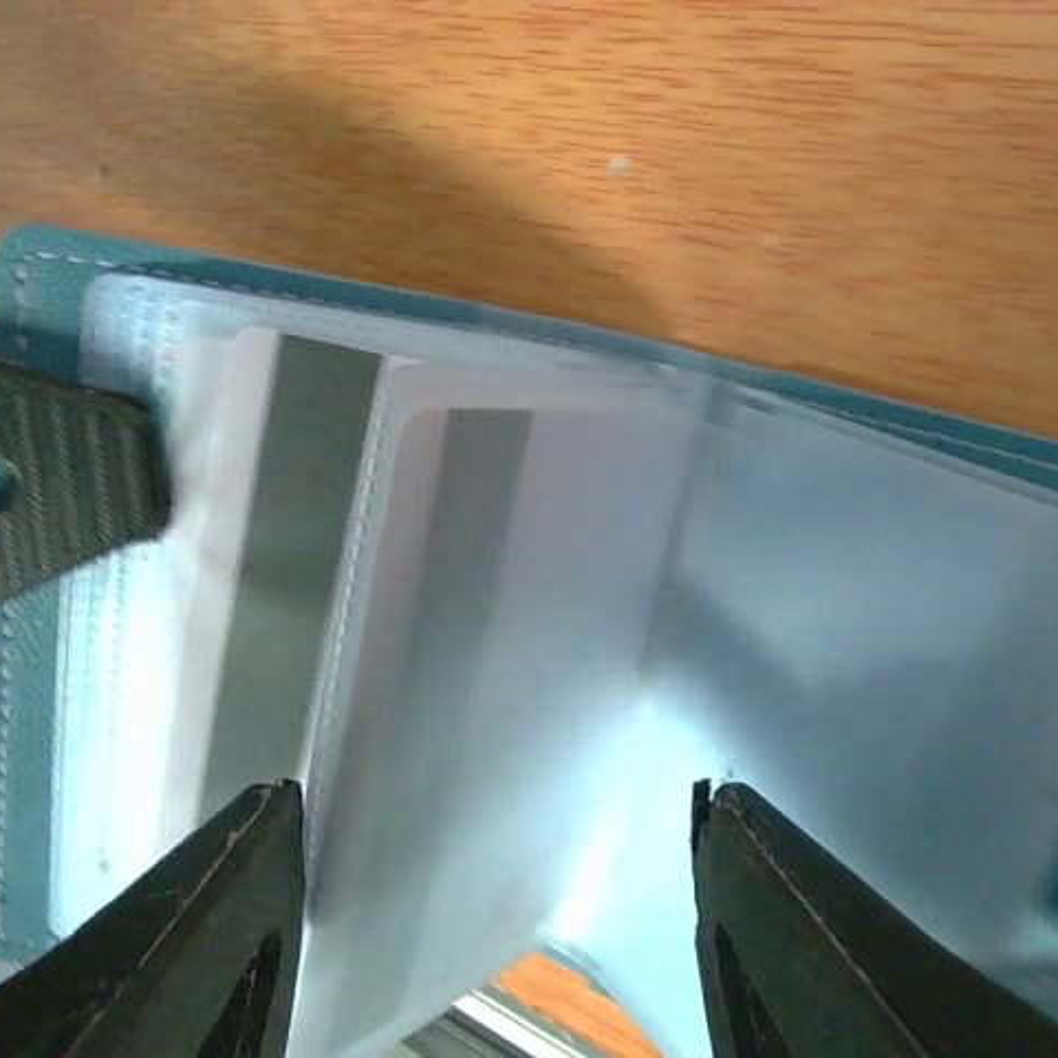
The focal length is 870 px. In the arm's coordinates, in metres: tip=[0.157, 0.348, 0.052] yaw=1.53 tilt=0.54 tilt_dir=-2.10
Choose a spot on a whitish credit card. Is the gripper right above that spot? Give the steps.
Whitish credit card: pixel (501, 662)
Going straight down, the gripper lands at: (592, 736)
Gap right in the picture ≈ -0.005 m
Gap up in the picture ≈ 0.016 m
Picture right, in the arm's axes = (cos(yaw), sin(yaw)) = (cos(1.53), sin(1.53)) = (0.041, 0.999)
Picture up, in the arm's axes = (-sin(yaw), cos(yaw)) = (-0.999, 0.041)
Move = gap right * picture right + gap up * picture up = -0.005 * (0.041, 0.999) + 0.016 * (-0.999, 0.041) = (-0.016, -0.004) m
New position = tip + move = (0.157, 0.348) + (-0.016, -0.004) = (0.141, 0.344) m
Length of the move = sqrt((-0.016)^2 + (-0.004)^2) = 0.016 m
Lined up (within 0.02 m)? 0.016 < 0.02, so yes
